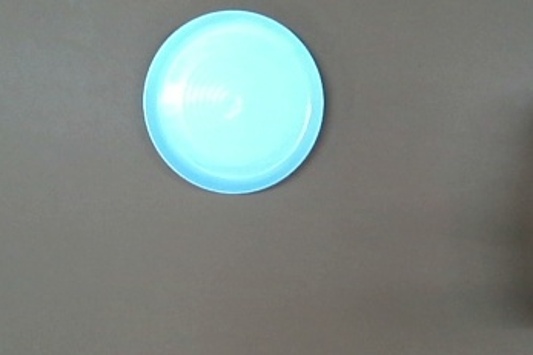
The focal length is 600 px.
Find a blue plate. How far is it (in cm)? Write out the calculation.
Location: (232, 102)
Opposite edges: (168, 37), (297, 166)
Apparent span = √((297 - 168)² + (166 - 37)²) = 182 px
Physical span ≈ 18.6 cm
Distance = focal length · physical span / apparent span = 600 · 18.6 / 182 = 61.3 cm
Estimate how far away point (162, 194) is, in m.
0.640
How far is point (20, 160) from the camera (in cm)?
63.8
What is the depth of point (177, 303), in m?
0.655
